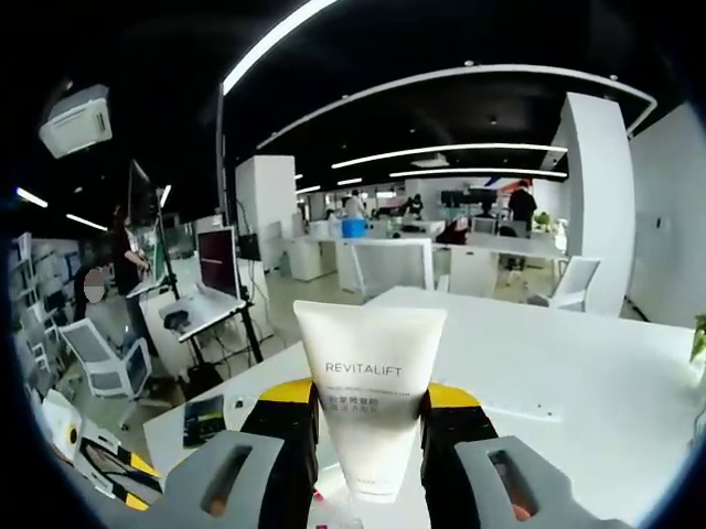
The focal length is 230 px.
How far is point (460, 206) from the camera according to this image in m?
4.825

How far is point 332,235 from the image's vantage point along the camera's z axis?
326.0 centimetres

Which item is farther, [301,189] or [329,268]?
[301,189]

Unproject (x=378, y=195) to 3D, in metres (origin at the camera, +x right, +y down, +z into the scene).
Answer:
(0.283, -2.070, 5.757)

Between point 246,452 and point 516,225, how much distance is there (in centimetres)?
394.5

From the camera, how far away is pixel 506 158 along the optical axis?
441.1cm

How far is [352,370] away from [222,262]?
745mm

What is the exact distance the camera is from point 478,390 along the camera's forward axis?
43.1 cm

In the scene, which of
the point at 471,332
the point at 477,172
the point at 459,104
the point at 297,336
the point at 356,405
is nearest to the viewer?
the point at 356,405

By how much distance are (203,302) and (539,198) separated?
6031 millimetres

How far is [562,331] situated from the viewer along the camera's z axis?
1.882 feet

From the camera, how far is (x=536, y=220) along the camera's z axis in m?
3.937

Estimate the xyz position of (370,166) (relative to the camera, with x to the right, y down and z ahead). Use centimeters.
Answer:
(5.4, -274.0, 541.2)

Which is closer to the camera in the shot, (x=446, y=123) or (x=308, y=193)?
(x=446, y=123)

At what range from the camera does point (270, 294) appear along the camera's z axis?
3.274 metres

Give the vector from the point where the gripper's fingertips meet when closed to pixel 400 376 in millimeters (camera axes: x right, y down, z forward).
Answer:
(2, -15, -41)

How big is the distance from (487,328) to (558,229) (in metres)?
4.493

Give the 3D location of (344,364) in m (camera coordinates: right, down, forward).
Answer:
(-0.009, 0.035, 0.088)

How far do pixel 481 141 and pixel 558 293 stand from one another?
13.038ft

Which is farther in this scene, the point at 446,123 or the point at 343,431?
the point at 446,123

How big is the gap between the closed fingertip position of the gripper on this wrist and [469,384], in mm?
439

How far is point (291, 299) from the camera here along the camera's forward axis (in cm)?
307.2

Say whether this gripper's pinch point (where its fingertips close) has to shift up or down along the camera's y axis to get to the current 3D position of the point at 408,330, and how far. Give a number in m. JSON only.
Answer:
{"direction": "up", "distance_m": 0.035}

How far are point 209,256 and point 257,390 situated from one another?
1.754 ft

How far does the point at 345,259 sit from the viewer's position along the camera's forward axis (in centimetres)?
306.5

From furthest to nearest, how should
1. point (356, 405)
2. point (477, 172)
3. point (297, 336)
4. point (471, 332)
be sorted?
1. point (477, 172)
2. point (297, 336)
3. point (471, 332)
4. point (356, 405)

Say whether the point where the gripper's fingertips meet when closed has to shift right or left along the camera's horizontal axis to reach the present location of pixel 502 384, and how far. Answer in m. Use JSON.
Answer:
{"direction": "right", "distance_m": 0.299}
